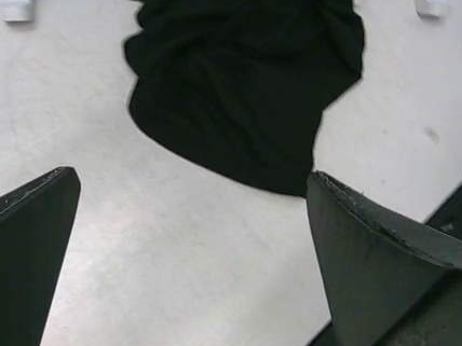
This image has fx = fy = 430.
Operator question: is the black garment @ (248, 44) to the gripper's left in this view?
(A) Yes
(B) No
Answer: B
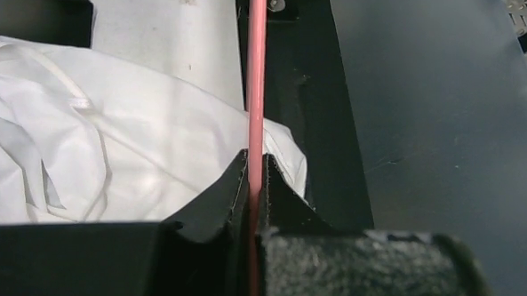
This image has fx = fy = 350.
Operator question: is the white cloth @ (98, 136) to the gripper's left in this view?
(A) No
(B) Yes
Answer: B
